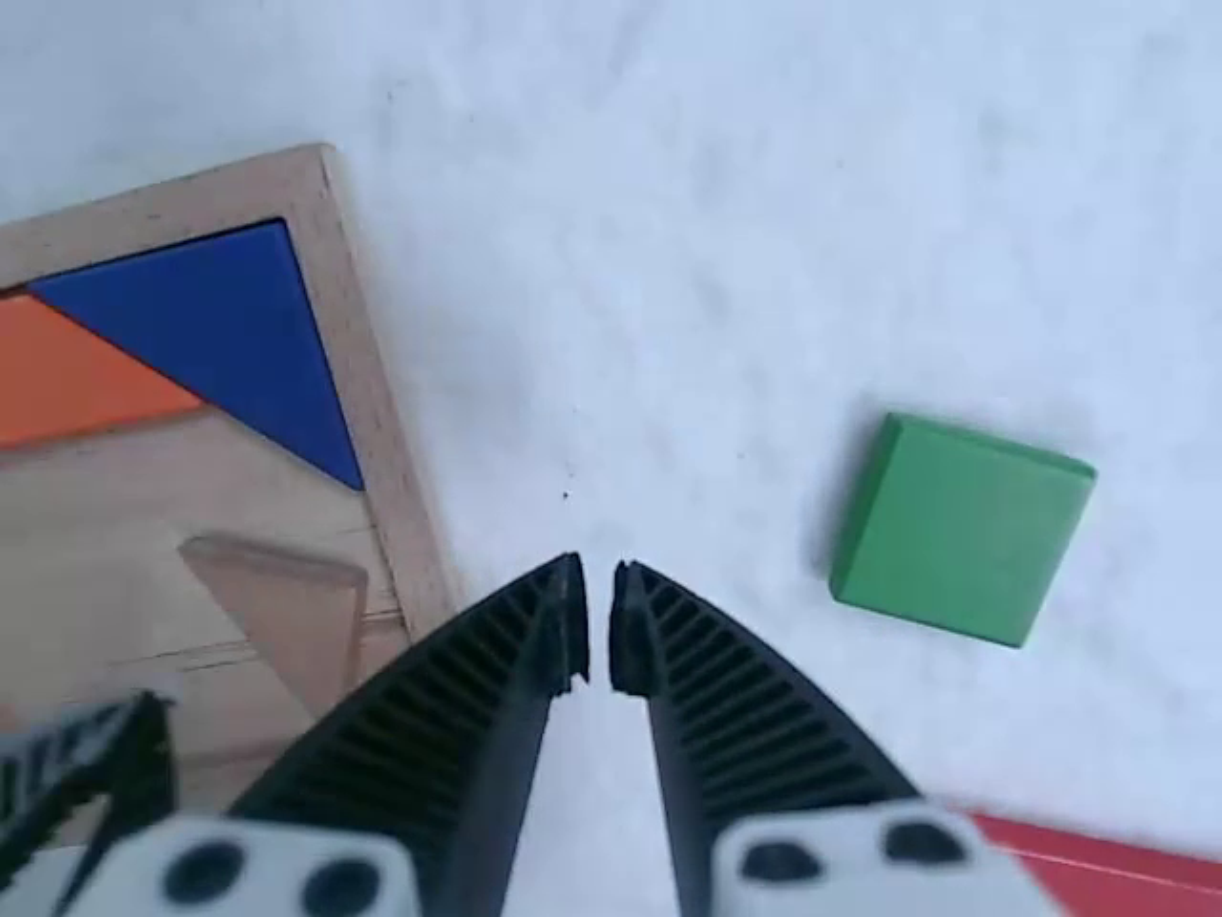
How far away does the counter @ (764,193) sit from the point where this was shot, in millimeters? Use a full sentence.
The estimated depth of the counter @ (764,193) from the camera is 145 mm.
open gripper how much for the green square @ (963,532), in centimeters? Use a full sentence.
The true width of the green square @ (963,532) is 3.7 cm.
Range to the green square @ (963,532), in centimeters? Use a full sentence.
From the viewpoint of this photo, the green square @ (963,532) is 15.1 cm away.
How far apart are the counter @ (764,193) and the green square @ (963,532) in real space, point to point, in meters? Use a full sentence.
The 3D distance between the counter @ (764,193) and the green square @ (963,532) comes to 0.068 m.
